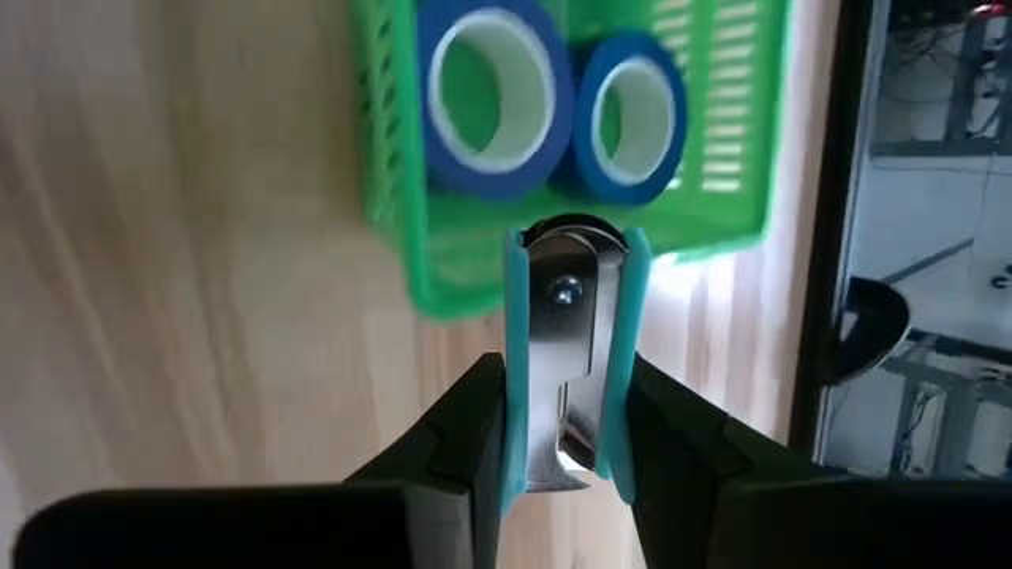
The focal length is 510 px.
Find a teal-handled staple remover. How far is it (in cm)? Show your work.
Pixel: (577, 261)
Edges: (506, 364), (631, 366)
Size in pixels = √((631 − 506)² + (366 − 364)²) = 125 px
Physical size ≈ 2.2 cm
Distance = focal length × physical size / size in pixels = 510 × 2.2 / 125 = 9.0 cm
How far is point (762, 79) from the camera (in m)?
0.185
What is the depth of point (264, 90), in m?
0.138
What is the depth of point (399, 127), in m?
0.109
